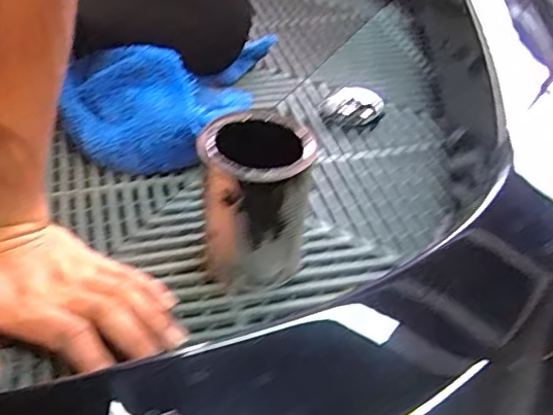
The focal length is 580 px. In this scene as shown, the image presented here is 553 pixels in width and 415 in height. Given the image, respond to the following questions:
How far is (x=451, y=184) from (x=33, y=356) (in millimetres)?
347

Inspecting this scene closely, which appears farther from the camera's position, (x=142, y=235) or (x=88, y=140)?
(x=88, y=140)

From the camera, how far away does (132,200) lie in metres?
0.476

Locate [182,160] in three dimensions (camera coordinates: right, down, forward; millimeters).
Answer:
(-81, -40, 494)

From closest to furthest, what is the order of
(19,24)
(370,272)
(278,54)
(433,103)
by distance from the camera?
(19,24) < (370,272) < (433,103) < (278,54)

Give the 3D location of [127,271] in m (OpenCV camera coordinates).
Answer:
(-0.102, 0.044, 0.386)

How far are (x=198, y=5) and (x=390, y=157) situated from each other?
220mm

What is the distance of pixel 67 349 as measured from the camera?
32.8cm

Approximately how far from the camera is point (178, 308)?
39.0cm

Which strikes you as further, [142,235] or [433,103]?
[433,103]

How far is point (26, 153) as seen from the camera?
0.353 m

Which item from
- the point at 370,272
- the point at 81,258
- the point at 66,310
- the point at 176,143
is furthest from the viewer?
the point at 176,143

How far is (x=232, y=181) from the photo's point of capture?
0.345m

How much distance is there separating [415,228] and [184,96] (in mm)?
216

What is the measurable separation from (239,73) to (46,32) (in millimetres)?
326

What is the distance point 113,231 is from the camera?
0.446 metres

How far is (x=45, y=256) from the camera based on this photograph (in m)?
0.375

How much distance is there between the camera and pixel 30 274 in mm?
361

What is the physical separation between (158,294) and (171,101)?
18.0 cm

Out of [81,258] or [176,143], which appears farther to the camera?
[176,143]

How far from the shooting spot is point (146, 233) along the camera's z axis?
44.6 centimetres

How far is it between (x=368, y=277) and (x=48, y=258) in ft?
0.736

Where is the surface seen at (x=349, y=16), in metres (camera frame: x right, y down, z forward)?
(0.091, -0.242, 0.768)
